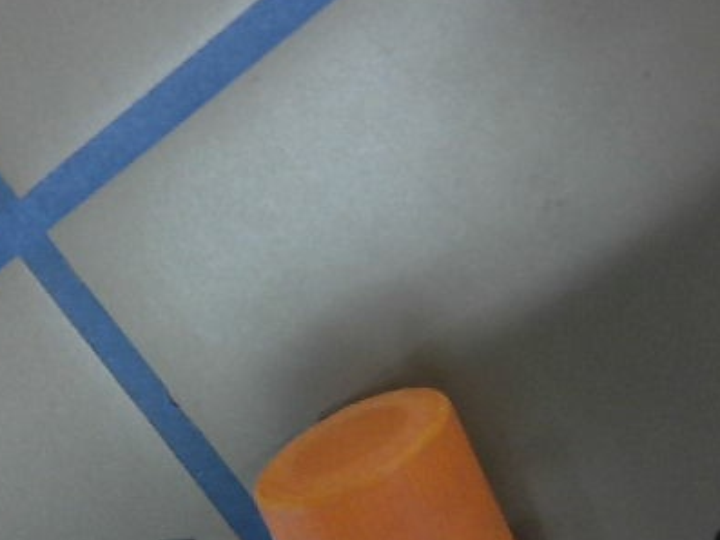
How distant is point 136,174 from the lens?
19.6 cm

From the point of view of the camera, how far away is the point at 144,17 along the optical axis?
186mm

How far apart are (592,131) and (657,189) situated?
0.018m

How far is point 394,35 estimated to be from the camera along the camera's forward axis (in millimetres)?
176

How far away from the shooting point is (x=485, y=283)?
186 mm

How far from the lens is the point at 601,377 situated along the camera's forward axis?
0.613 feet

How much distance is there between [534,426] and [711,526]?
0.046 metres

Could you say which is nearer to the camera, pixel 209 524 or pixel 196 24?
pixel 196 24

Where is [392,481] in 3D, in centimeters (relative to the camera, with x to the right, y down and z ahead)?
(0.6, 4.0, 15.8)

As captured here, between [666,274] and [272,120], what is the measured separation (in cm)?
9.2

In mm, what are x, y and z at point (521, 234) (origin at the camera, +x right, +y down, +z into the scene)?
(35, -8, 182)

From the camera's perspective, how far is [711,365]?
181 millimetres

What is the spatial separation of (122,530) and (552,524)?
11.0 cm

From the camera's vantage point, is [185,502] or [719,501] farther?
[185,502]

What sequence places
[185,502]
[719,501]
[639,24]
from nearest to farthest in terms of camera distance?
[639,24] → [719,501] → [185,502]

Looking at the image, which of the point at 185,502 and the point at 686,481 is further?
the point at 185,502

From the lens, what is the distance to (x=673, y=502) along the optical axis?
191mm

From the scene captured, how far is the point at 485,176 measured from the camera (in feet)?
0.592

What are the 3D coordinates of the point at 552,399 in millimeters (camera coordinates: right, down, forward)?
(44, 29, 190)

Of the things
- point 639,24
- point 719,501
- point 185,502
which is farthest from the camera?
point 185,502

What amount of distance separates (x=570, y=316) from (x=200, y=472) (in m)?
0.099

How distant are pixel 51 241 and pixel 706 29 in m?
0.154

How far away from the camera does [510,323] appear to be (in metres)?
0.188
